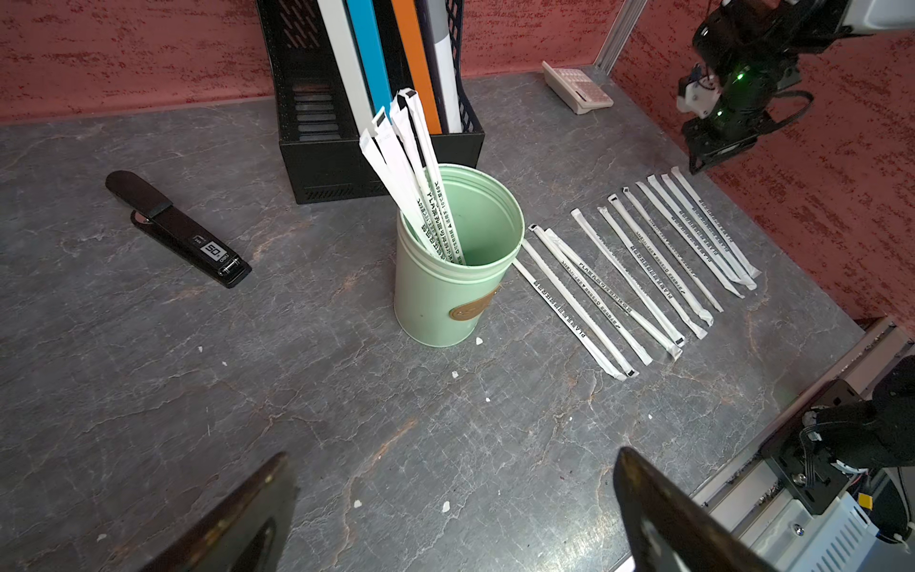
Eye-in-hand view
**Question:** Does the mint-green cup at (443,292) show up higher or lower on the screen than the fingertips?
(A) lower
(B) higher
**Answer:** B

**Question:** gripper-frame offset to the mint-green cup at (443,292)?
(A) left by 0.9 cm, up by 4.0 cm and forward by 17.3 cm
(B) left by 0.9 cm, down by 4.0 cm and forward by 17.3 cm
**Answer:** B

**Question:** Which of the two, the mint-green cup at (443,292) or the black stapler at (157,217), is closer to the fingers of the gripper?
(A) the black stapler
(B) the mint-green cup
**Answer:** B

